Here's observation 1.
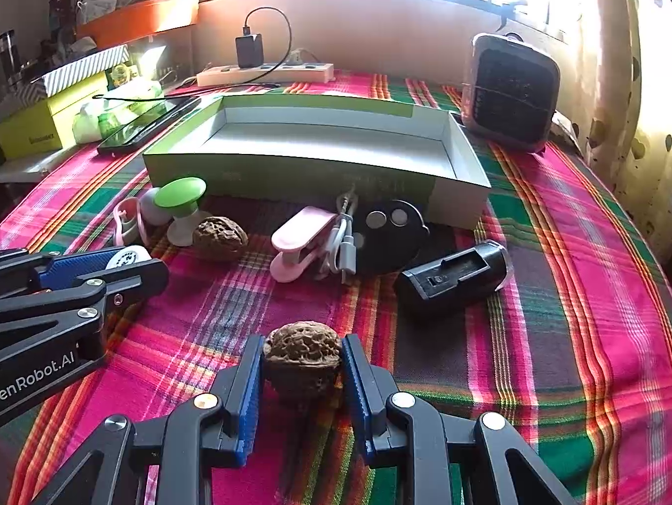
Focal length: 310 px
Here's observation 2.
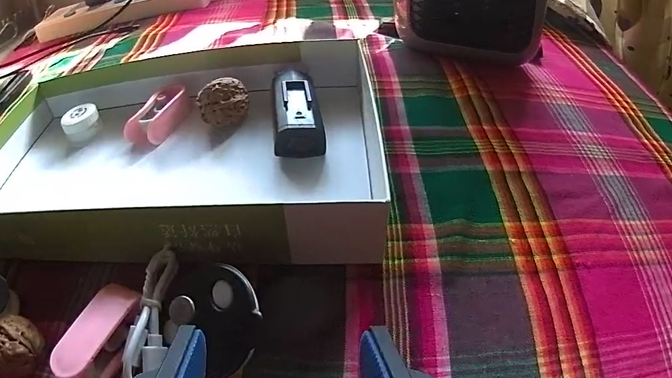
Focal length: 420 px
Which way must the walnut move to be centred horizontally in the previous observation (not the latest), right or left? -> right
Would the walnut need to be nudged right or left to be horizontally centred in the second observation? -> right
